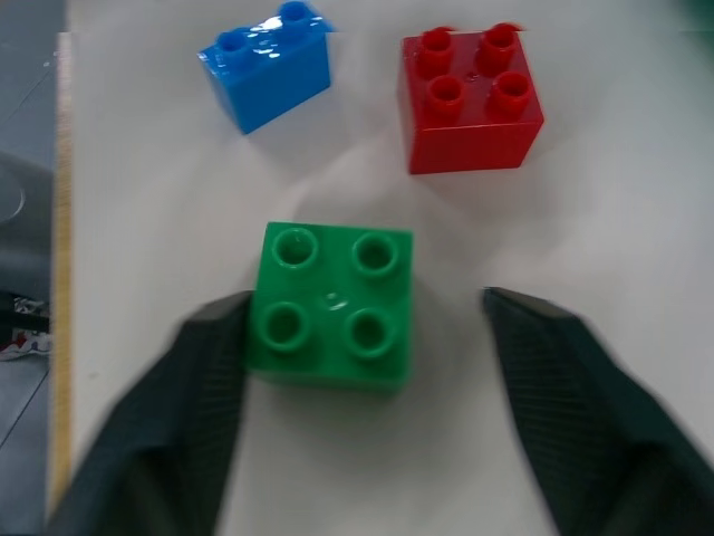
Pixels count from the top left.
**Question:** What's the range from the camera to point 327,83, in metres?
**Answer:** Approximately 0.139 m

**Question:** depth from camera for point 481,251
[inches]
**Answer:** Approximately 4.6 in

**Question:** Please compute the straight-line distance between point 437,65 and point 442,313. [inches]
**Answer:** Approximately 2.5 in

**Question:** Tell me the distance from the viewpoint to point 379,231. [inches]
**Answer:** Approximately 3.7 in

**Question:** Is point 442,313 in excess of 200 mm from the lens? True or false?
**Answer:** False

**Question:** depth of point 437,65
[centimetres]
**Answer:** Approximately 11.2 cm

